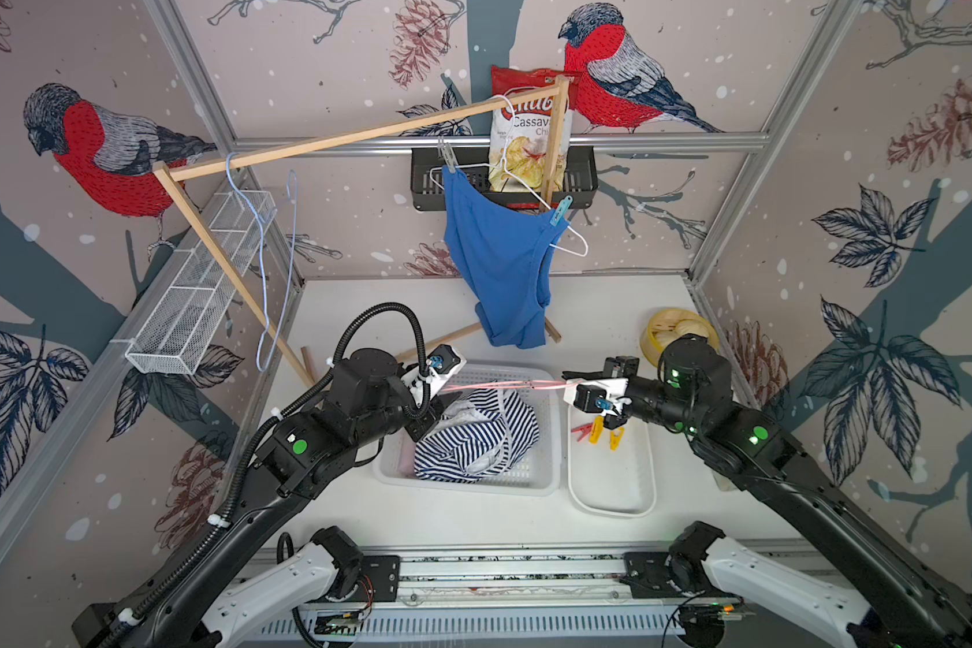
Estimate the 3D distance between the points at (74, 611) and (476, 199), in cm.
76.3
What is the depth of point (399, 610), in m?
0.718
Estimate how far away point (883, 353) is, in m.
0.711
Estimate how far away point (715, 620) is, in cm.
71.2
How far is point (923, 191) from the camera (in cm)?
63.6
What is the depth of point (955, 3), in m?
0.593
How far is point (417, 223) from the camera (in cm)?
115.9
